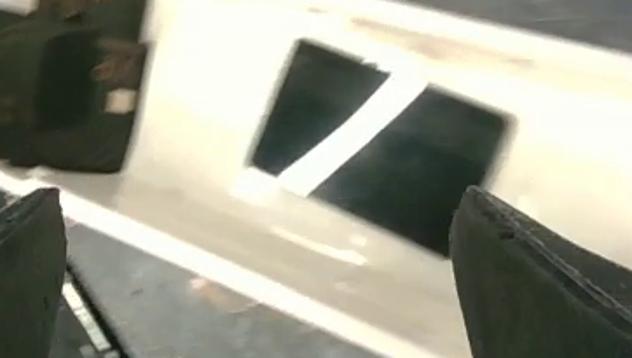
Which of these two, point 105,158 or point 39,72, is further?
point 105,158

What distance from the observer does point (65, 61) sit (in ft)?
0.917

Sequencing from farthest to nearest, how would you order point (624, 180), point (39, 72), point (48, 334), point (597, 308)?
point (39, 72)
point (624, 180)
point (48, 334)
point (597, 308)

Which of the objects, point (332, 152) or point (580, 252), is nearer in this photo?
point (580, 252)

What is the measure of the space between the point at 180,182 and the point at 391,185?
0.283 ft

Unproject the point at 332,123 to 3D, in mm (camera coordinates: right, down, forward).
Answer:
(6, -21, 280)

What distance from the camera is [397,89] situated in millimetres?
272

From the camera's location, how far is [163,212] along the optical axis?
11.45 inches

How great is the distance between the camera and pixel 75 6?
279 mm

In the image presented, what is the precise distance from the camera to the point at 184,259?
238 millimetres

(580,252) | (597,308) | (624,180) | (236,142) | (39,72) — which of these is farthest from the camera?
(236,142)

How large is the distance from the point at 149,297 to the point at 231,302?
0.037 meters

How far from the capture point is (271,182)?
0.289m

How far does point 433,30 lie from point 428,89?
2.20 inches

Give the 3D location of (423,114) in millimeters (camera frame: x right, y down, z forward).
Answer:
(38, -23, 269)

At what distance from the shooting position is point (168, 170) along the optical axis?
30.4 cm

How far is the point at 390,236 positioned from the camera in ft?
0.899

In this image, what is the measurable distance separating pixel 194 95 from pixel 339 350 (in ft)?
0.371

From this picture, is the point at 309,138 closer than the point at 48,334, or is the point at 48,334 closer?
the point at 48,334

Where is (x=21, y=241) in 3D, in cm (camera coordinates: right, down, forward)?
(-4.7, 1.0, 11.9)

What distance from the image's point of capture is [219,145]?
0.296 meters

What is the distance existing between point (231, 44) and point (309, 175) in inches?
2.40

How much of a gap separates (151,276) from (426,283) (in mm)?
114
